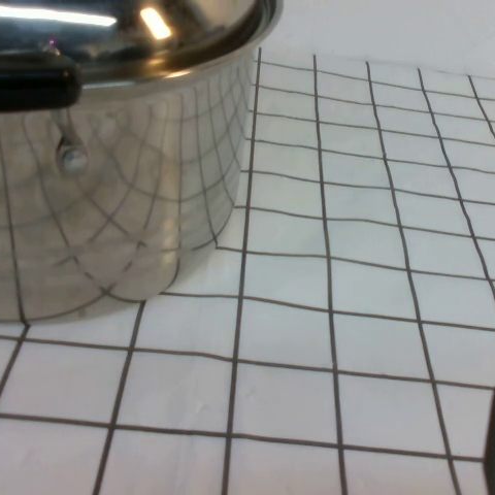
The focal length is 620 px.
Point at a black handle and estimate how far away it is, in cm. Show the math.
Pixel: (31, 81)
Edges: (18, 54), (20, 110)
Size in pixels = sqrt((20 - 18)^2 + (110 - 54)^2) = 56 px
Physical size ≈ 1.6 cm
Distance = focal length * physical size / size in pixels = 620 * 1.6 / 56 = 17.7 cm
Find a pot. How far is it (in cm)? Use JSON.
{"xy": [104, 107], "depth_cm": 21.0}
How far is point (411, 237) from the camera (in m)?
0.373
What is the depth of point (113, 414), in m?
0.257
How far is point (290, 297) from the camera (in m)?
0.321
